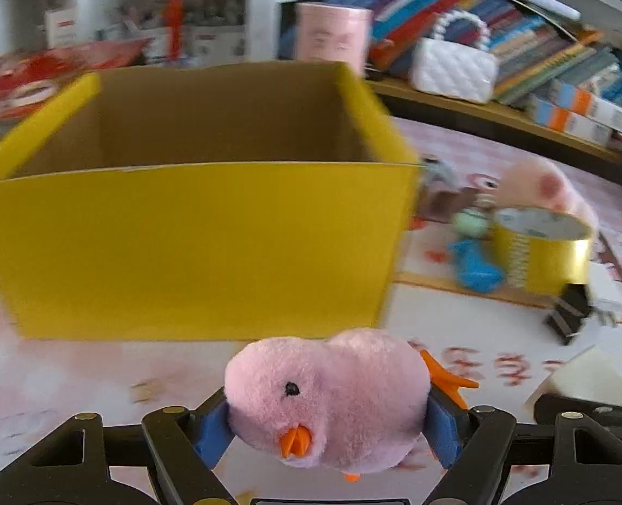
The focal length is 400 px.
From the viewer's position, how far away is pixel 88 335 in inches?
8.69

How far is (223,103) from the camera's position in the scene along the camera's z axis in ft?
1.122

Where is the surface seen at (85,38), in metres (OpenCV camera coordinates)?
(-0.462, -0.449, 0.650)

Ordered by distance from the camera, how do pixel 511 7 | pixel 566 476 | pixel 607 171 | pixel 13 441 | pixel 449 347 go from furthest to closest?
1. pixel 607 171
2. pixel 511 7
3. pixel 449 347
4. pixel 13 441
5. pixel 566 476

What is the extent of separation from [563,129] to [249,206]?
0.586 m

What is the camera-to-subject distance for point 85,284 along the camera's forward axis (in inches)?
7.71

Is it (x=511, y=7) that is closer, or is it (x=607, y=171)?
(x=511, y=7)

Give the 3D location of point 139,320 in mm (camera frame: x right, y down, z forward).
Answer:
(-99, 37, 217)

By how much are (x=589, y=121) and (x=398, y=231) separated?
21.83 inches

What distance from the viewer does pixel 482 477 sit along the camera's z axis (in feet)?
0.204

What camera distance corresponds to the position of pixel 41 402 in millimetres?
185

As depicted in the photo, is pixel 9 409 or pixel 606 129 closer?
pixel 9 409

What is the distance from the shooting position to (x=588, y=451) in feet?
0.228

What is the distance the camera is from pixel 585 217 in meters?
0.308

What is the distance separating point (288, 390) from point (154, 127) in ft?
1.040

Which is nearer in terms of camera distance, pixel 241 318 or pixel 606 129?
pixel 241 318

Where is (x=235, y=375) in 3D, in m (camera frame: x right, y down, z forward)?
(-0.024, 0.038, 0.120)

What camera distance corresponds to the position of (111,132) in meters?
0.344

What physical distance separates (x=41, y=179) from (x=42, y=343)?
4.84 inches

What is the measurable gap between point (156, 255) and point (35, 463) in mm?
132

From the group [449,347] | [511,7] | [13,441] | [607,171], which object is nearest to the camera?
[13,441]

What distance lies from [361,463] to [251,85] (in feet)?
1.033

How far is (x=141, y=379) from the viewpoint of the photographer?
20.7 cm
